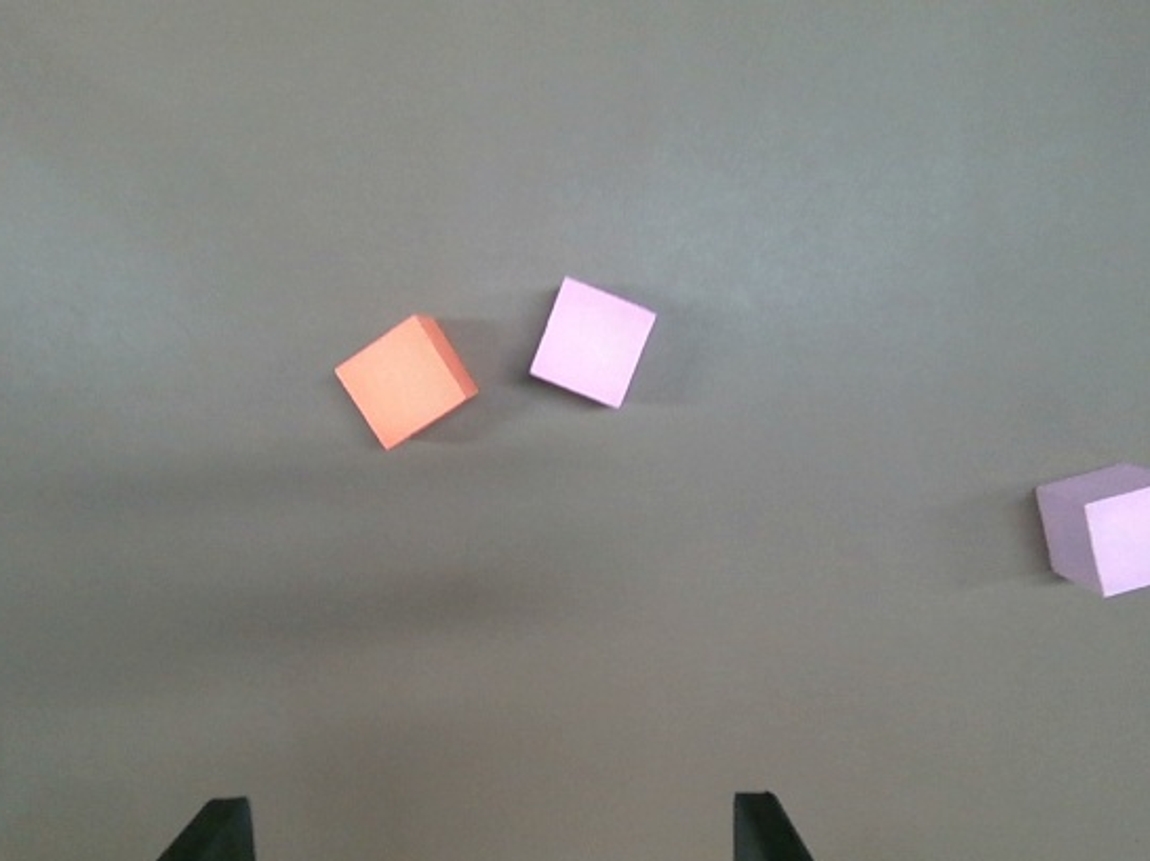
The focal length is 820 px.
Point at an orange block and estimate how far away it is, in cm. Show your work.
Location: (407, 377)
Opposite edges: (379, 338), (433, 420)
Apparent size = sqrt((433 - 379)^2 + (420 - 338)^2) = 98 px
True size: about 6.0 cm
Depth = focal length * true size / apparent size = 820 * 6.0 / 98 = 50.2 cm
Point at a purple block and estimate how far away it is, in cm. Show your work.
Location: (1119, 521)
Opposite edges: (1106, 467), (1132, 589)
Apparent size = sqrt((1132 - 1106)^2 + (589 - 467)^2) = 125 px
True size: about 8.2 cm
Depth = focal length * true size / apparent size = 820 * 8.2 / 125 = 53.8 cm
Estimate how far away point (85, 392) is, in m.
0.576
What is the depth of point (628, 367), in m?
0.494
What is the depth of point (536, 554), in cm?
57.9
